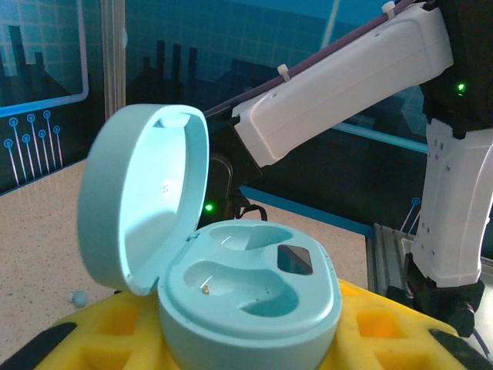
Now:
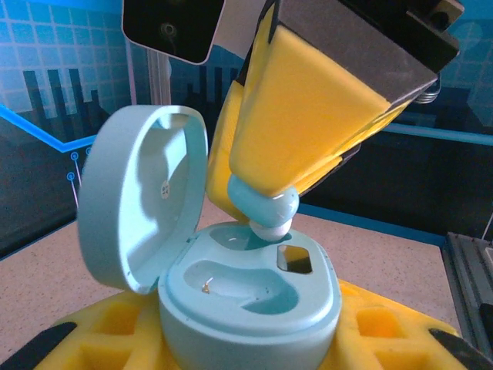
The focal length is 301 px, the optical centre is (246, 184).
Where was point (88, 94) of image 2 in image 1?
[32, 56]
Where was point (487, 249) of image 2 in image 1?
[402, 240]
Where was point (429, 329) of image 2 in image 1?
on the gripper
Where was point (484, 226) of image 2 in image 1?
[403, 219]
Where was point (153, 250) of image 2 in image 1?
moved
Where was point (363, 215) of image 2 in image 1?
[304, 203]
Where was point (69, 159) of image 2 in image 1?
[7, 125]
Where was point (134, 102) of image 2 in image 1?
[84, 71]
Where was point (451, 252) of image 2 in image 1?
[374, 241]
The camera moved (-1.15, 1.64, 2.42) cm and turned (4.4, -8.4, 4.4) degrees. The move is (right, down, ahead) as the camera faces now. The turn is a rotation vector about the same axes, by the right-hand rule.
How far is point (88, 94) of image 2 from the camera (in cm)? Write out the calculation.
In image 1: (32, 56)
Lens distortion: small
Without the rotation = (32, 56) rotated by (-4.4, 8.4, -4.4) degrees = (90, 105)
Shift in y = 105 - 94 = 11 px
Pixels from centre = 105 - 184 = -79 px
Depth = (focal length * move down - pixels from centre * move ahead) / shift = (301 * 1.64 - (-79) * 2.42) / 11 = (493.64 - (-191.18)) / 11 = 684.82 / 11 = 62.3 cm
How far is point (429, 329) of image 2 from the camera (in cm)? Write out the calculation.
In image 1: it moves with the camera, so can't triangulate
Depth ~ 6.0 cm
